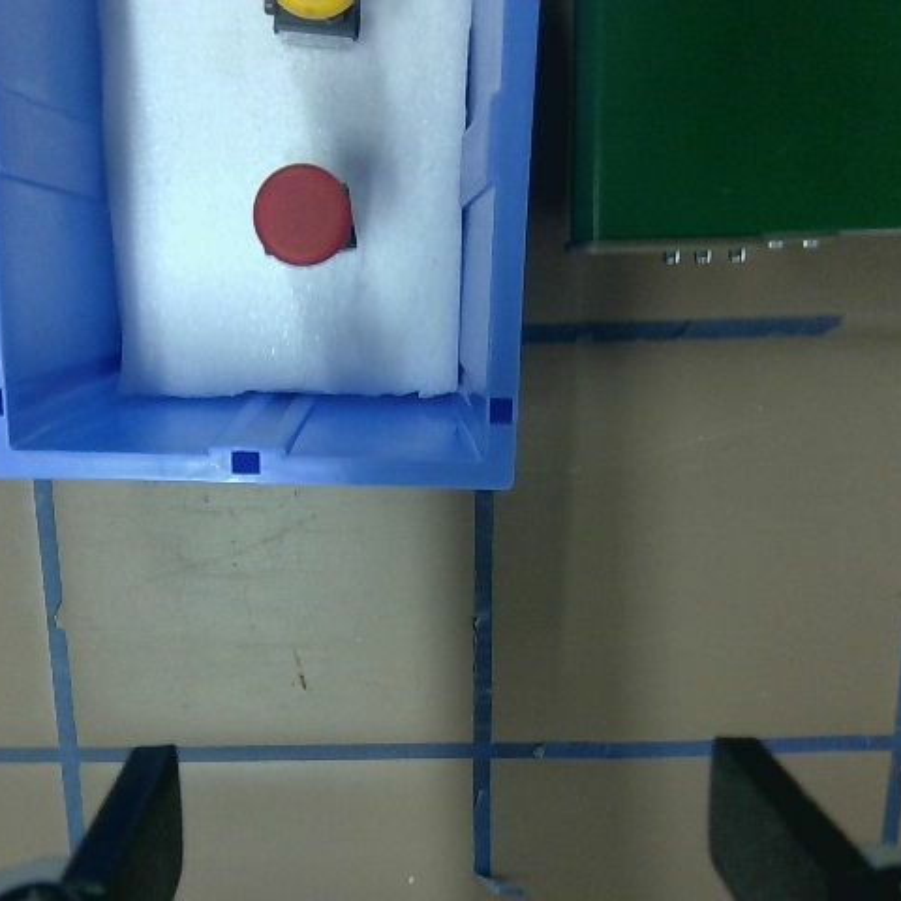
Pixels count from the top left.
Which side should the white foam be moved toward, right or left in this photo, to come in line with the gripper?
Right.
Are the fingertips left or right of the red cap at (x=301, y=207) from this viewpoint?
Right.
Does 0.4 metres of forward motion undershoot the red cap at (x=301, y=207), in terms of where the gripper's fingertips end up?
No.
